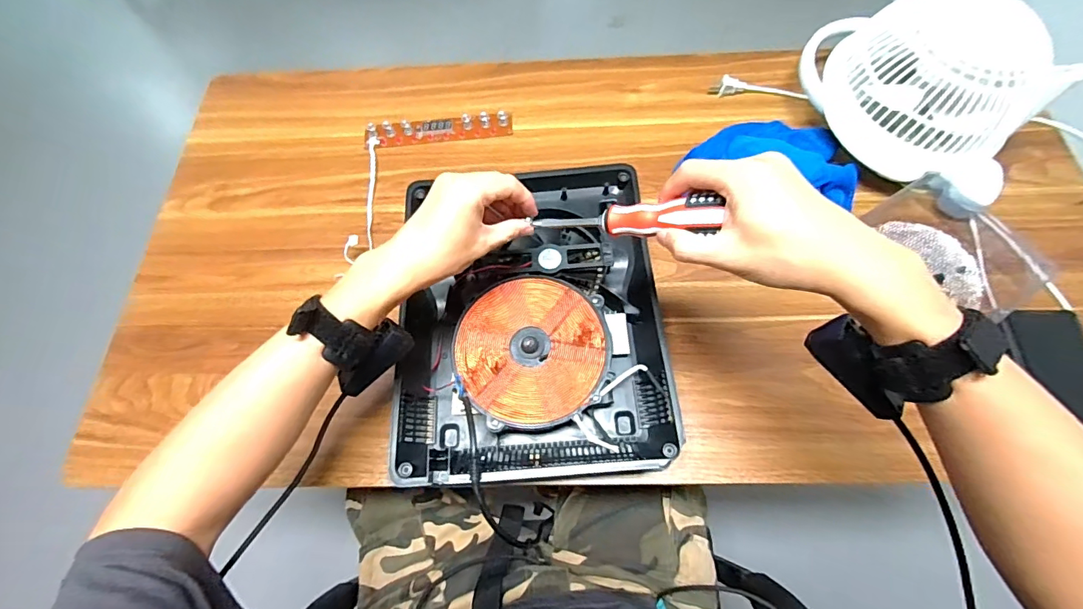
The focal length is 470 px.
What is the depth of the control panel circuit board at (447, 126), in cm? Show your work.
Edge pixels: (365, 137), (512, 121)
True span ≈ 20.9 cm
Apparent span = sqrt((512 - 365)^2 + (137 - 121)^2) = 148 px
Depth = focal length * true span / apparent span = 470 * 20.9 / 148 = 66.4 cm
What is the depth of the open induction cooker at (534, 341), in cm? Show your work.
Edge pixels: (536, 171), (536, 482)
True span ≈ 33.8 cm
Apparent span = 482 - 171 = 311 px
Depth = focal length * true span / apparent span = 470 * 33.8 / 311 = 51.1 cm
